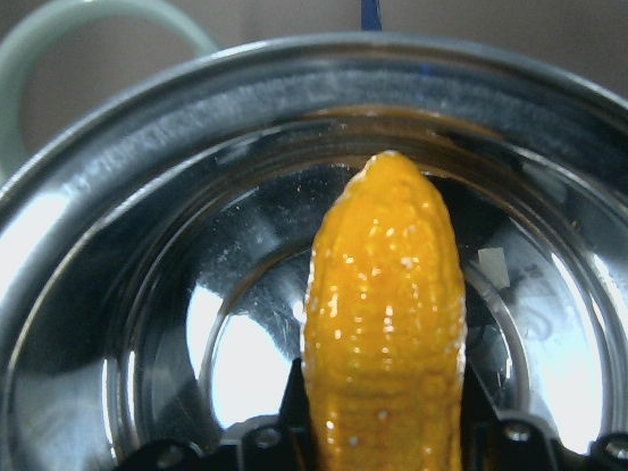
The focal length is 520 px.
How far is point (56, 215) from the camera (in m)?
0.134
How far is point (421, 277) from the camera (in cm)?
11.8
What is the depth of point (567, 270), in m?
0.194
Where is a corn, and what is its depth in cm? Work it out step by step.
Pixel: (384, 360)
Edge pixels: (307, 311), (463, 311)
Size in the image = 463 − 307 = 156 px
Real size ≈ 3.7 cm
Depth = focal length × real size / size in the image = 520 × 3.7 / 156 = 12.3 cm
